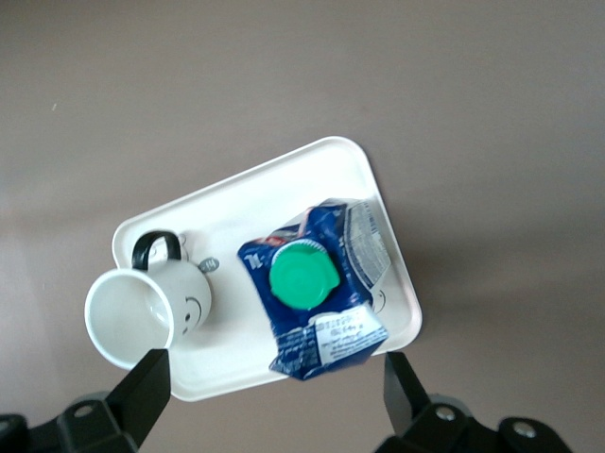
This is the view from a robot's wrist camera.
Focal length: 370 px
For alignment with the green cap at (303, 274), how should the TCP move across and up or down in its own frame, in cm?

1.1 centimeters right; 3.6 centimeters up

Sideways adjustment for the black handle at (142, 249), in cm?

14.0 centimeters left

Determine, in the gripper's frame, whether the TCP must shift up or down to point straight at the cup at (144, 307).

down

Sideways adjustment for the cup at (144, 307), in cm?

16.5 centimeters left

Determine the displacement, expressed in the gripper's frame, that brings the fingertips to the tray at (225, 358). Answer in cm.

7.7 centimeters left; 11.7 centimeters down; 23.9 centimeters forward

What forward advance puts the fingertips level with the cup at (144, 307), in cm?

23.6 centimeters

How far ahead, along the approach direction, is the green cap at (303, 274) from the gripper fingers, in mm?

18 millimeters

